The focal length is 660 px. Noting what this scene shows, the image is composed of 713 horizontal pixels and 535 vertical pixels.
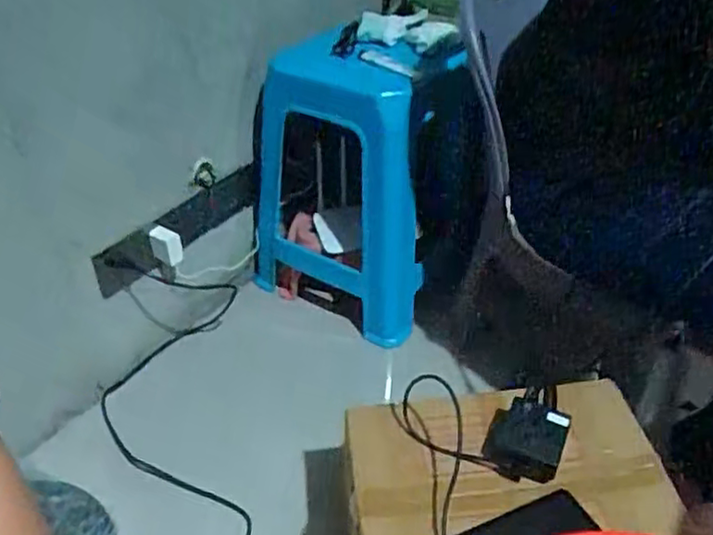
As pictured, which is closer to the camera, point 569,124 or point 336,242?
point 569,124

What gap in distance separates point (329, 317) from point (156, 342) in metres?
0.327

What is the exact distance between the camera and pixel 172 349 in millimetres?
1275

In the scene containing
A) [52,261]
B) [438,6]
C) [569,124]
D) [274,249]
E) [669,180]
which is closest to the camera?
[569,124]

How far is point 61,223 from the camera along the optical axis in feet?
3.340

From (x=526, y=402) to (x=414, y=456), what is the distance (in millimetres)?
158

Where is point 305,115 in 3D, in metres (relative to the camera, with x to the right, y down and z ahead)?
(-0.087, -0.258, 1.121)

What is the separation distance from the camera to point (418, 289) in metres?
1.255

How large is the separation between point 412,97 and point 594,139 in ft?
0.997

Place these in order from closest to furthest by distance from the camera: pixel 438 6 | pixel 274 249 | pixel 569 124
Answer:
pixel 569 124 → pixel 438 6 → pixel 274 249

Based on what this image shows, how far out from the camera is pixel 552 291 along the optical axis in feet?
3.654

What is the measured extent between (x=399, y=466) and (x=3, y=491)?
0.569 m

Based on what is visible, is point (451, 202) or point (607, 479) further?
point (451, 202)

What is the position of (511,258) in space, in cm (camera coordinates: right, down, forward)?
(25.2, -1.4, 107.6)

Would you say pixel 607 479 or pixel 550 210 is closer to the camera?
pixel 607 479

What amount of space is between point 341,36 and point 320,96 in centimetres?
13.0

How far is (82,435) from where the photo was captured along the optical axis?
3.569 feet

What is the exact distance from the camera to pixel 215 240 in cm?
132.7

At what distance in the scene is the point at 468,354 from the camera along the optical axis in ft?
4.090

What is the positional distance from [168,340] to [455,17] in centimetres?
79.3

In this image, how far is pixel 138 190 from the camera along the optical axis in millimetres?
1074

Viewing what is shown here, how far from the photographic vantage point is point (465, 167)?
3.348 feet

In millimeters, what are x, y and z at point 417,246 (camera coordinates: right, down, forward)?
(112, -39, 1223)
